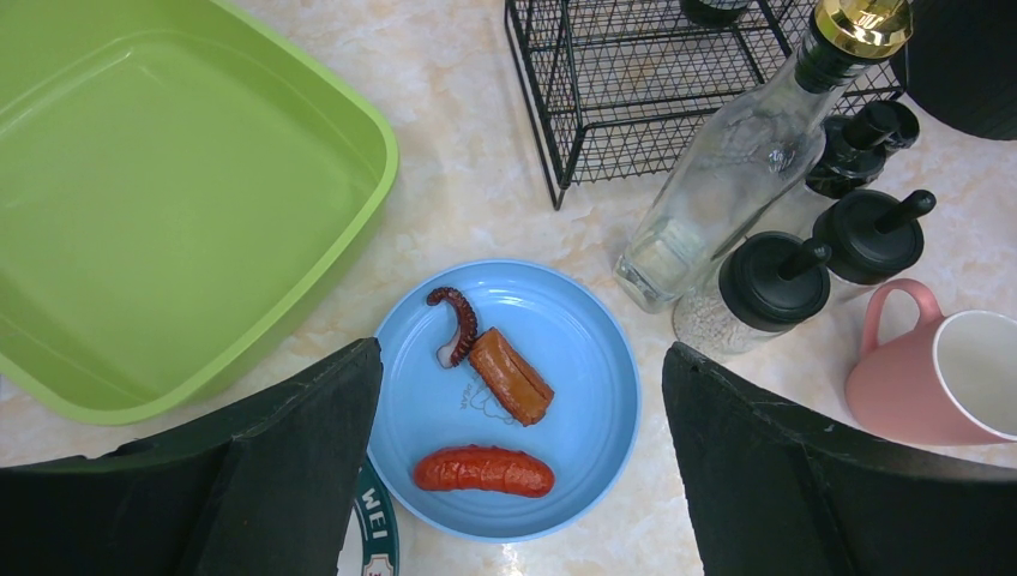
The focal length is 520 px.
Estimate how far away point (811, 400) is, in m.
0.41
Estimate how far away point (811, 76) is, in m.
0.21
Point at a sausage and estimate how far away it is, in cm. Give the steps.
Position in the image: (492, 468)
Edge pixels: (418, 465), (553, 475)
Size in pixels = √((553 − 418)² + (475 − 465)²) = 135 px
True size ≈ 9.1 cm
Depth = focal length × true size / size in pixels = 520 × 9.1 / 135 = 35.1 cm
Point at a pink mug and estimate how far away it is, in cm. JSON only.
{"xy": [930, 393], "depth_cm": 31.9}
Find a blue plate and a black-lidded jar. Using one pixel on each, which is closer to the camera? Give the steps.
Blue plate: pixel (439, 408), depth ≈ 37.9 cm
Black-lidded jar: pixel (764, 291), depth ≈ 31.4 cm
Comparison: 31.4 < 37.9
Closer: black-lidded jar
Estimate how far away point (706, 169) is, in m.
0.27
